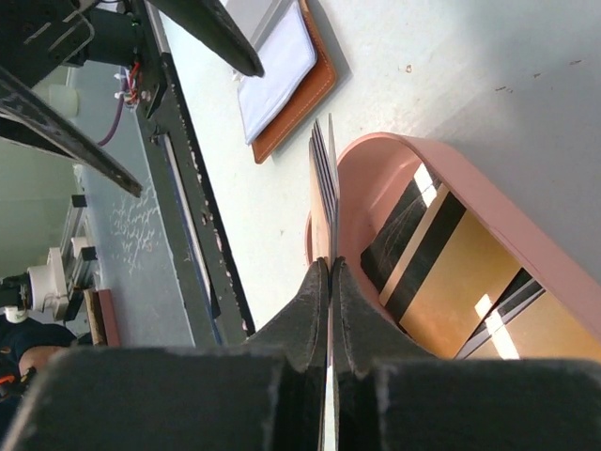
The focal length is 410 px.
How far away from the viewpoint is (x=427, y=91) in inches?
8.30

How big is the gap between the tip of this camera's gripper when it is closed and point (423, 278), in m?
0.080

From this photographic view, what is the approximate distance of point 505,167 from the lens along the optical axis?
18.0 cm

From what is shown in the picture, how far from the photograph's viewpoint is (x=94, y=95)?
2.524 feet

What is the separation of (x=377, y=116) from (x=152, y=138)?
36.8 centimetres

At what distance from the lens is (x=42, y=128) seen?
13.6cm

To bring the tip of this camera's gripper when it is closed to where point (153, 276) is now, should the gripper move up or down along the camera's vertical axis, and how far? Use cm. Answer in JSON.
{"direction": "down", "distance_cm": 5.3}

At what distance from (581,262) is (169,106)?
0.462 metres

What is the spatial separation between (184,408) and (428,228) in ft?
0.619

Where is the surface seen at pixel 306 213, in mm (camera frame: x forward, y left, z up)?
(302, -5, 9)

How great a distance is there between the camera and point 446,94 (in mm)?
202

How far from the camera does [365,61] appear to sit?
0.245 m

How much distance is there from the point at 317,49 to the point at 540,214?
172 millimetres

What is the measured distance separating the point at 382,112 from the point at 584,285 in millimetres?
142

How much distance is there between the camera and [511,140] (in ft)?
0.581

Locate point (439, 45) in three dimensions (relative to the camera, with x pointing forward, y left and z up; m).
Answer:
(0.203, -0.072, 0.093)

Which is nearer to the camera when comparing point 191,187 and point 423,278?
point 423,278

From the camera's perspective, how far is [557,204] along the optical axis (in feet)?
0.536

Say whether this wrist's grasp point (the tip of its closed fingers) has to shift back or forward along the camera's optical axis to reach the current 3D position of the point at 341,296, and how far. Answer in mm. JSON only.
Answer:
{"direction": "back", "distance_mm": 42}

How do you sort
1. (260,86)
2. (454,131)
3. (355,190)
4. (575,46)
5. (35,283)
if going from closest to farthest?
1. (575,46)
2. (454,131)
3. (355,190)
4. (260,86)
5. (35,283)

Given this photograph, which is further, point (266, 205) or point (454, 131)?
point (266, 205)

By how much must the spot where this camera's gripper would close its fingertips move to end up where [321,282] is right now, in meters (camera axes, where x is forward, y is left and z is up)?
(-0.031, 0.005, 0.000)

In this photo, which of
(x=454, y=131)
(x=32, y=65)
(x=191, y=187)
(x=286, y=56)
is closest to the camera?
(x=32, y=65)

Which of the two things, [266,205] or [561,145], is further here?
[266,205]

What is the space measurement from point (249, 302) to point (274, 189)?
0.114 meters

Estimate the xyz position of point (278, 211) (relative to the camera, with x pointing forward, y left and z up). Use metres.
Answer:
(0.333, 0.017, 0.011)

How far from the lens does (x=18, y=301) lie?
104.2 centimetres
